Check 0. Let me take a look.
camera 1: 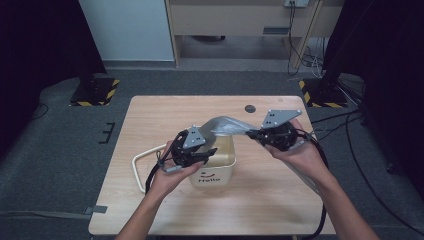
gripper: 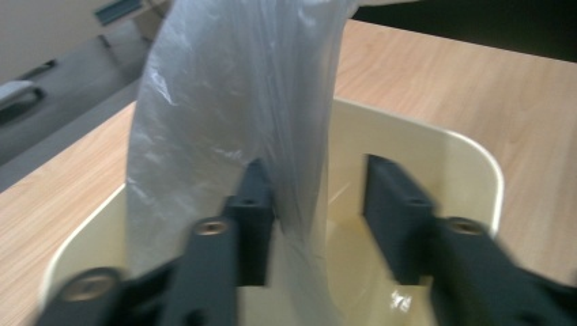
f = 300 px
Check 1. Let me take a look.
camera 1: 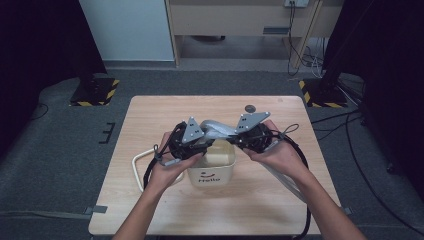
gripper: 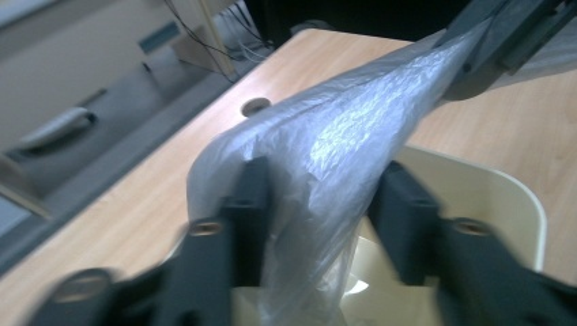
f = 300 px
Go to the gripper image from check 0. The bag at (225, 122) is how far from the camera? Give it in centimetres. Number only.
11.2
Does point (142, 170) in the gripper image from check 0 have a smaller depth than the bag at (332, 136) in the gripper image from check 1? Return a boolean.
false
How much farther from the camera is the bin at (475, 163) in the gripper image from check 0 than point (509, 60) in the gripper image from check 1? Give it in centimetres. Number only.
3.7
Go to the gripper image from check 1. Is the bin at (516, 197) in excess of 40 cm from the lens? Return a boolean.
false
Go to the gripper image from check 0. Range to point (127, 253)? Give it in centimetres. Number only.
14.0
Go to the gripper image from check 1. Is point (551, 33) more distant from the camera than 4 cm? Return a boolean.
true
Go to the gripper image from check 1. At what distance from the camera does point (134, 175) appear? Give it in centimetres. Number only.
43.7
